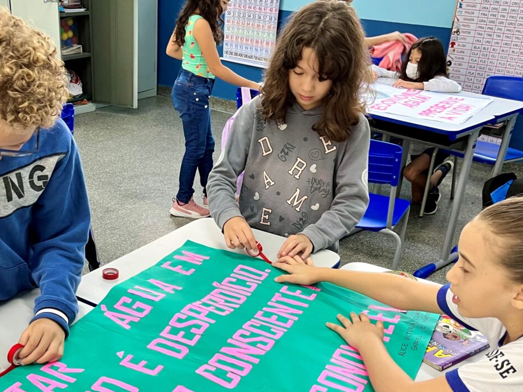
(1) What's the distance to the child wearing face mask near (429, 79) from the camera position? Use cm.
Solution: 376.6 centimeters.
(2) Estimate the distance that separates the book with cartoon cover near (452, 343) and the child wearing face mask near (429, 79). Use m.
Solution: 2.682 meters.
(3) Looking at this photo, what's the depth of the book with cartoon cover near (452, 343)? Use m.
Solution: 1.432 meters.
